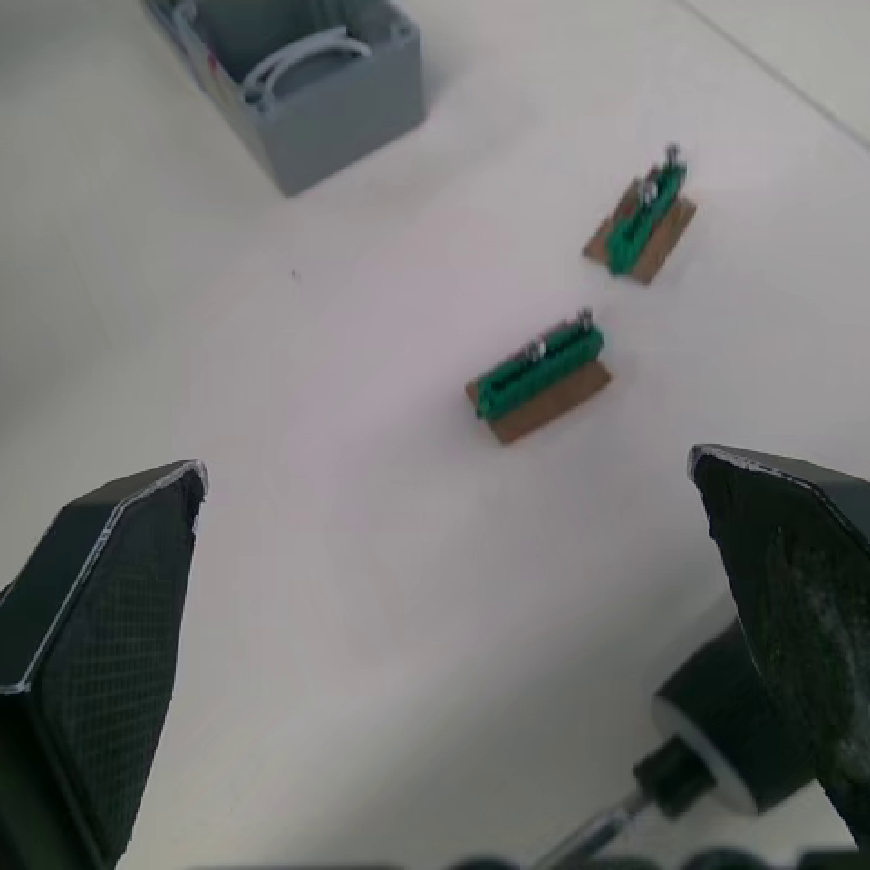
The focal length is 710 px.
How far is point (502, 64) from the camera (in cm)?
31.4
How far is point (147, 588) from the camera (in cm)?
8.1
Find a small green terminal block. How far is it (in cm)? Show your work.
Location: (575, 343)
Opposite edges: (475, 406), (597, 330)
Span in pixels = sqrt((597 - 475)^2 + (406 - 330)^2) = 144 px
Actual span ≈ 4.7 cm
Distance = focal length * actual span / span in pixels = 710 * 4.7 / 144 = 23.2 cm
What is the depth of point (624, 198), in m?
0.267
